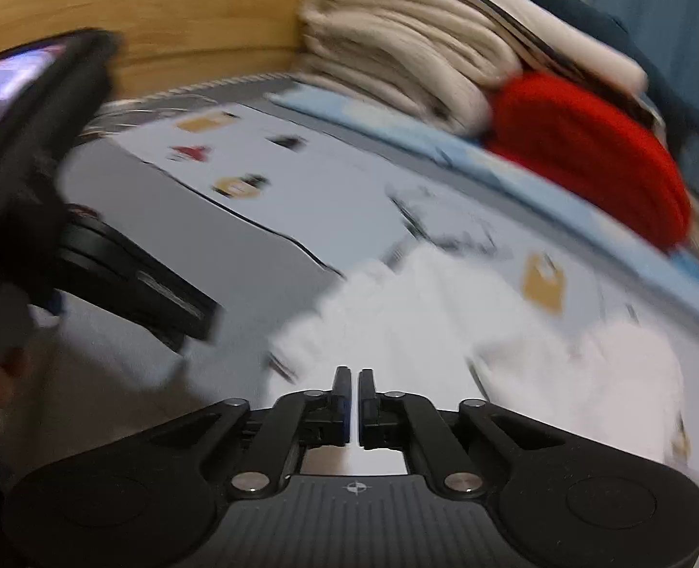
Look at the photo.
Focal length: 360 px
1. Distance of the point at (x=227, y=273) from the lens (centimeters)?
31.3 centimeters.
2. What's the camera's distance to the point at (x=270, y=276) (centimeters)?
32.3 centimeters.
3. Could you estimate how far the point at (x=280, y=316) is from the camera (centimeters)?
28.9 centimeters.
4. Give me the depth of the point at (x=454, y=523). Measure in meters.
0.046 meters.
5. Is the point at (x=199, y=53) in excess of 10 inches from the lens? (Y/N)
Y.
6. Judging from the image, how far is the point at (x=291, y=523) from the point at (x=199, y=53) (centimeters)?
96.9 centimeters.
